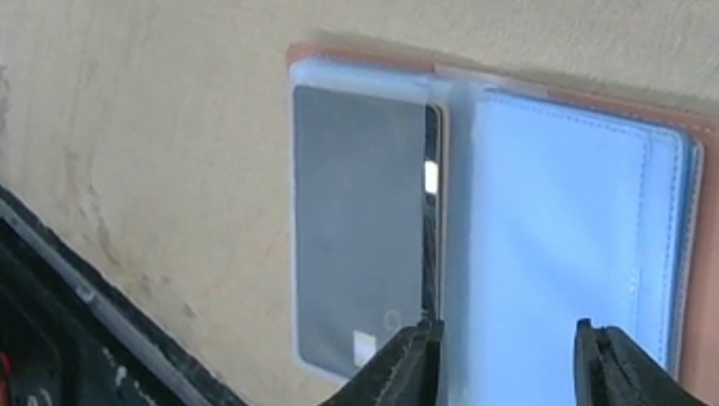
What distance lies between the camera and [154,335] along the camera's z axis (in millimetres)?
413

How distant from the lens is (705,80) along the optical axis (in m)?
0.185

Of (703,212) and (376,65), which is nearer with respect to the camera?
(703,212)

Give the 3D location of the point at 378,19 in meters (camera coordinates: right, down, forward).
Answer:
(0.006, -0.053, 0.264)

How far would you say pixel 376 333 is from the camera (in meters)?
0.266

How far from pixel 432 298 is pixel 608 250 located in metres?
0.061

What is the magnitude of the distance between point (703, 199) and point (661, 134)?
0.057ft

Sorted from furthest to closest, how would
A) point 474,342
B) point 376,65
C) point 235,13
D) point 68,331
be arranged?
1. point 68,331
2. point 235,13
3. point 376,65
4. point 474,342

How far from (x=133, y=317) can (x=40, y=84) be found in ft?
0.403

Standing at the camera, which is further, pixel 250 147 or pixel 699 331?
pixel 250 147

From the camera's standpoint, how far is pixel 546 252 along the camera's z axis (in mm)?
214

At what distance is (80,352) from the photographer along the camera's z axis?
46.2 cm

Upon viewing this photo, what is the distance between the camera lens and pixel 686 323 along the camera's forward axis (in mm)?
192

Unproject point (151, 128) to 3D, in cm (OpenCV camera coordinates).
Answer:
(-8.1, -3.0, 38.2)

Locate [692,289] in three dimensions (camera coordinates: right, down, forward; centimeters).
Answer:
(7.2, 1.9, 19.0)

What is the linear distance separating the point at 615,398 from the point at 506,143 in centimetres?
12.3

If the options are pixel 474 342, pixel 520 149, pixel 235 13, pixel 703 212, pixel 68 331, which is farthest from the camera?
pixel 68 331

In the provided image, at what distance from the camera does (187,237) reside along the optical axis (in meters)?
0.375

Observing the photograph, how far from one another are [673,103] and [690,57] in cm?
1.1

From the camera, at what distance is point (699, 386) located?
19.3cm

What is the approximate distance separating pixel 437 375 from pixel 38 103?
383 mm

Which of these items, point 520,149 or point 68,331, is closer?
point 520,149

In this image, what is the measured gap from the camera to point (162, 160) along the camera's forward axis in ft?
1.243
